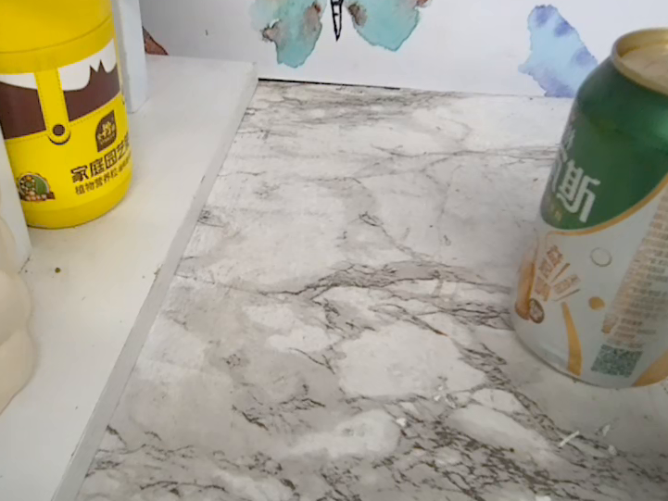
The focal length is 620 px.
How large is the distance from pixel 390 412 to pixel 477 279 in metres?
0.089

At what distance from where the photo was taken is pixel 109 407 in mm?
227

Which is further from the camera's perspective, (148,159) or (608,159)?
(148,159)

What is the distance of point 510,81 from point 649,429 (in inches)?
11.39

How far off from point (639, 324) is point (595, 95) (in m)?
0.077

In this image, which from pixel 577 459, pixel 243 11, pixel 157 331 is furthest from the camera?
pixel 243 11

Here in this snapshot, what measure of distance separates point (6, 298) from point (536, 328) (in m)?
0.203

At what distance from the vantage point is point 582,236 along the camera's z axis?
23.5cm

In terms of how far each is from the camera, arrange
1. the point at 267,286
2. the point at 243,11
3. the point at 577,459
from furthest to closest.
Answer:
the point at 243,11, the point at 267,286, the point at 577,459

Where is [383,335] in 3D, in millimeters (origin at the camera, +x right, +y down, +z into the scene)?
(18, 35, 277)

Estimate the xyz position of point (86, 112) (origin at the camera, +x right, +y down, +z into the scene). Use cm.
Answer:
(-11.0, -5.7, 26.1)

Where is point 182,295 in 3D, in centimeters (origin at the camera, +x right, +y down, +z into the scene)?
(-7.2, 2.0, 28.1)

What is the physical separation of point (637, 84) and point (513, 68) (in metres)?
0.283

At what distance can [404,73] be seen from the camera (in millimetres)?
487

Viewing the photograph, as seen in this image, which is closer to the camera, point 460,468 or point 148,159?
point 460,468

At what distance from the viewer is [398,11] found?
46.5cm

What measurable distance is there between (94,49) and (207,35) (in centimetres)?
24.1

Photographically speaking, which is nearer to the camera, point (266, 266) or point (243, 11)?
point (266, 266)

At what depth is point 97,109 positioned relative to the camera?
0.266m

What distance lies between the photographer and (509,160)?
0.394 m

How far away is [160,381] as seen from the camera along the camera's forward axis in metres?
0.244

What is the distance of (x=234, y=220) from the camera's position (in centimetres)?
32.8

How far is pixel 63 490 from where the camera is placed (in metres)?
0.194
